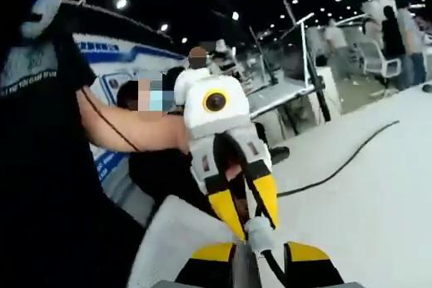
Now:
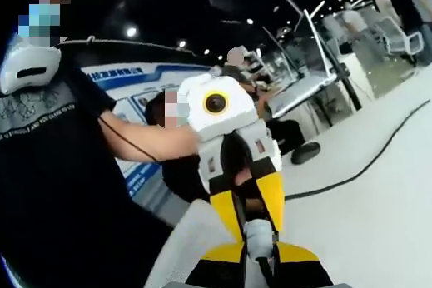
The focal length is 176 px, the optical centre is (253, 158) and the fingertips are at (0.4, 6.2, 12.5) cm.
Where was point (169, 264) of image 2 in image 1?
[149, 261]
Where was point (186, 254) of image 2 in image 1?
[163, 252]
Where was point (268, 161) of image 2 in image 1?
[262, 163]
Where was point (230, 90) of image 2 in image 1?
[232, 91]
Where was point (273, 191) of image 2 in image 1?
[268, 193]
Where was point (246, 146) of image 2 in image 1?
[239, 148]
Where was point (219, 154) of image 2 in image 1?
[211, 153]
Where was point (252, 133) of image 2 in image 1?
[244, 135]
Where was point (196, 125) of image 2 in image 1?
[192, 121]
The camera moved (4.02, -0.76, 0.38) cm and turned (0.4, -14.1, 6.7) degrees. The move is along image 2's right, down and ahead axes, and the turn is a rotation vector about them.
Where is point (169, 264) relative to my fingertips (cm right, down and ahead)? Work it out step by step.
In image 1: (149, 261)
Lens distortion: too large to triangulate
Depth by eye ≈ 23.8 cm
Right of the camera ≈ -14.5 cm
Down from the camera ≈ 18.2 cm
From the fingertips = (right, down, depth) − fingertips = (-14.5, 18.2, 23.8) − (0.4, 6.2, 12.5) = (-14.9, 12.0, 11.3) cm
Would closing now pinch that exact spot? no
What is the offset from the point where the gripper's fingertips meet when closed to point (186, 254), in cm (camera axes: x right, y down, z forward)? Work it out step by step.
In image 1: (163, 252)
Lens distortion: too large to triangulate
Depth by eye ≈ 27.0 cm
Right of the camera ≈ -12.3 cm
Down from the camera ≈ 17.5 cm
From the fingertips = (right, down, depth) − fingertips = (-12.3, 17.5, 27.0) − (0.4, 6.2, 12.5) = (-12.7, 11.3, 14.5) cm
Would closing now pinch that exact spot? no
